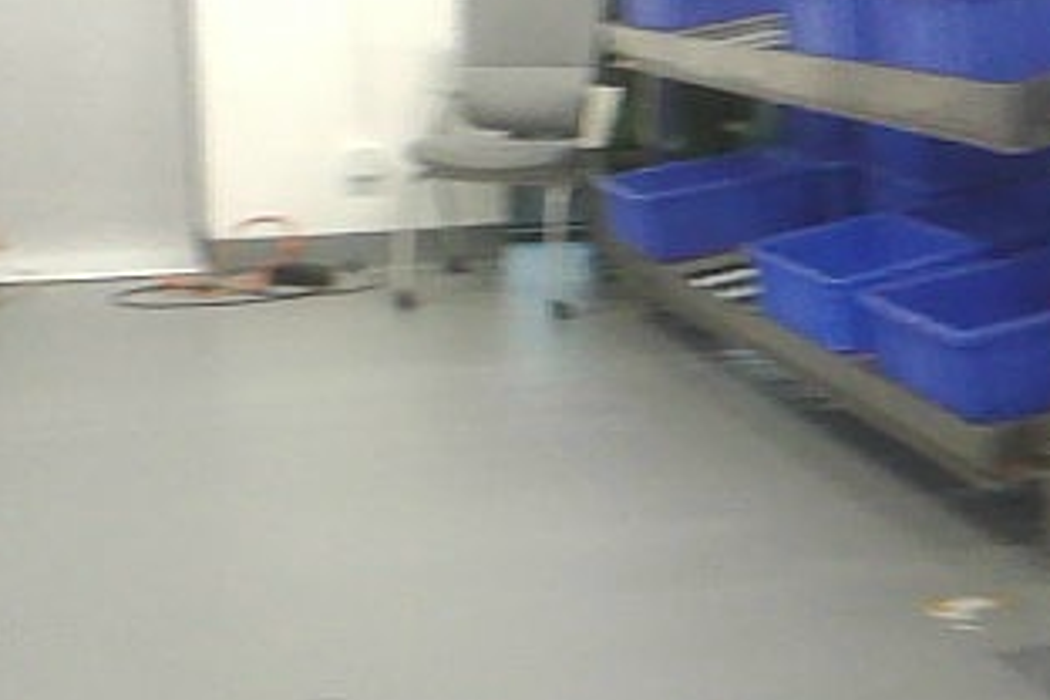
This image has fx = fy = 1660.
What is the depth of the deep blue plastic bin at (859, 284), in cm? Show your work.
True span ≈ 40.3 cm
Opposite edges: (762, 309), (981, 254)
Span in pixels = √((981 − 762)² + (309 − 254)²) = 226 px
Distance from the camera = focal length × true span ÷ span in pixels = 1660 × 40.3 ÷ 226 = 296.0 cm
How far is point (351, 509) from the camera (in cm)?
276.5
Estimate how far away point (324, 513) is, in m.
2.748
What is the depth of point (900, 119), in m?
2.676
